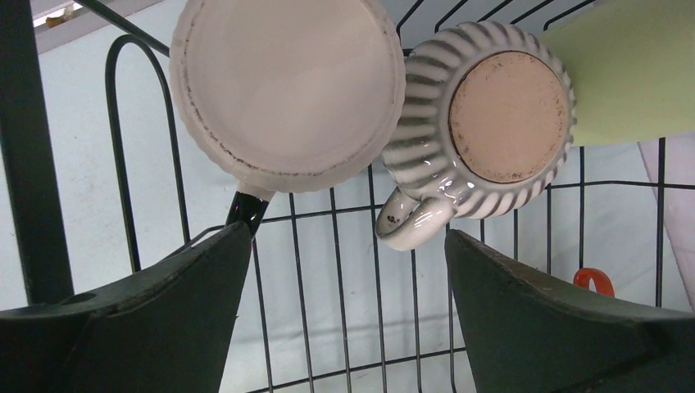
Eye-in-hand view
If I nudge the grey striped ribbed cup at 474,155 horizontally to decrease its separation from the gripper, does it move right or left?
left
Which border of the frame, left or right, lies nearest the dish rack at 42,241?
left
